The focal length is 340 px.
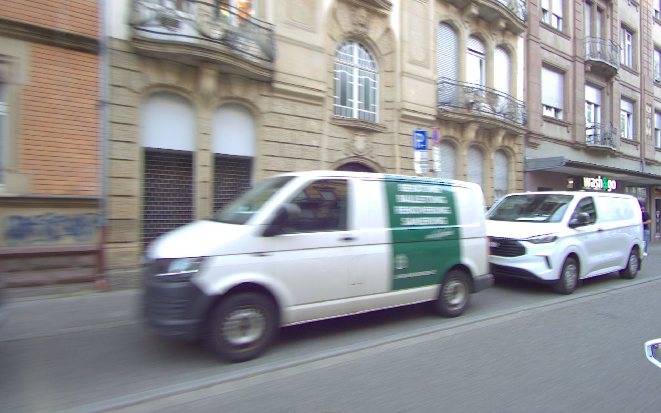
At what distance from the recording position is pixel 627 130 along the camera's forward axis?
58.8 feet

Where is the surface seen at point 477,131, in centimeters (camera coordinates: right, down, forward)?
(476, -243, 1115)

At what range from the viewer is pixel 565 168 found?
13.4 meters

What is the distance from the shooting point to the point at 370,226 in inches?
159

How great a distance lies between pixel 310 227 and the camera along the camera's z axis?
363 cm

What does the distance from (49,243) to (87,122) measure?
203 centimetres

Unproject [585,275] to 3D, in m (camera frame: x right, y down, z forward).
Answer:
(5.76, 1.45, 7.72)

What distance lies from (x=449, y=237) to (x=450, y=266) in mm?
418

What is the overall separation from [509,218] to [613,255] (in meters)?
2.68

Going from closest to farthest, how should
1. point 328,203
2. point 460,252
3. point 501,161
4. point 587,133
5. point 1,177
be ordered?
1. point 328,203
2. point 460,252
3. point 1,177
4. point 501,161
5. point 587,133

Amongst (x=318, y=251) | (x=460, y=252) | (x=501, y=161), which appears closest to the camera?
(x=318, y=251)

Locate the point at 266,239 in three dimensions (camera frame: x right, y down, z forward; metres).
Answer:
(-0.67, 0.29, 3.40)

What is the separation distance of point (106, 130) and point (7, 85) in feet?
4.63

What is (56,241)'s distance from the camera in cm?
560

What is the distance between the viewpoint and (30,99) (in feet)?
17.8

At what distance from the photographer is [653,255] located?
37.5ft

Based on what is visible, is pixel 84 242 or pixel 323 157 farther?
pixel 323 157

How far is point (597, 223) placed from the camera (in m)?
7.02

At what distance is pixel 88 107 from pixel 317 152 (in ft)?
14.6

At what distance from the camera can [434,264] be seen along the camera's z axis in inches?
178

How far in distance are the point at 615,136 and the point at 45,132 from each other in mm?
21345

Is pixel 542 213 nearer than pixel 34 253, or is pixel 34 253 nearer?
pixel 34 253

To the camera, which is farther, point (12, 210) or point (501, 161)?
point (501, 161)
